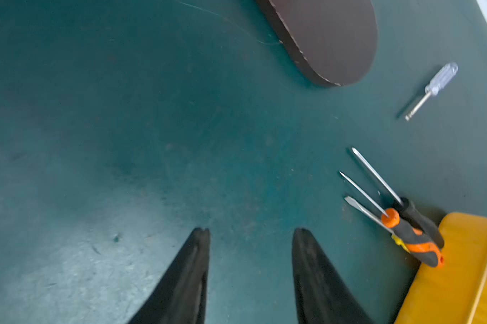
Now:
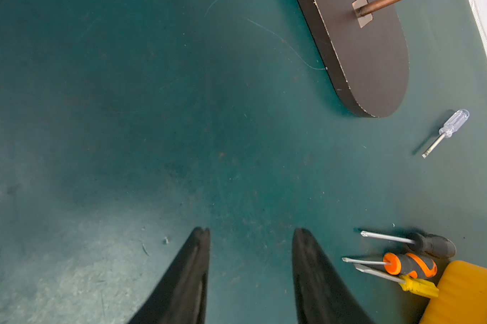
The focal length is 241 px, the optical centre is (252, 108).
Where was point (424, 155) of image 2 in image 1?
[407, 117]
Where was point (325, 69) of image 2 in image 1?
[280, 43]
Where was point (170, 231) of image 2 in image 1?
[121, 228]
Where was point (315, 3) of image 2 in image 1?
out of view
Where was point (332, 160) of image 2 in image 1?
[299, 135]
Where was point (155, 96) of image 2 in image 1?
[85, 97]
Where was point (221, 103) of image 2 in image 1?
[162, 94]
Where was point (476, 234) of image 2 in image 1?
[478, 190]
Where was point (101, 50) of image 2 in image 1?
[16, 58]
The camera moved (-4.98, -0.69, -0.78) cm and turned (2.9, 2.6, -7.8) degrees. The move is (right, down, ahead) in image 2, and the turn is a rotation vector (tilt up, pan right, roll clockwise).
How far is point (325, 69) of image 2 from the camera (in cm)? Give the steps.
Same point in image 1: (280, 43)
Lens distortion: small
With the camera's turn undone = (280, 43) rotated by (-2.9, -2.6, 7.8) degrees = (276, 60)
Parallax in x = 276 − 325 = -49 px
Pixels from centre = 276 − 252 = 24 px
Depth = (focal length × move right − pixels from centre × move ahead) ÷ parallax = (241 × (-4.98) − 24 × (-0.78)) ÷ (-49) = (-1200.18 − (-18.72)) ÷ (-49) = -1181.46 ÷ (-49) = 24.1 cm
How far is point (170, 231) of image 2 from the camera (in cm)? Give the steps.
Same point in image 1: (121, 228)
Lens distortion: small, but non-square pixels can throw off triangulation
Depth by eye ≈ 16.1 cm
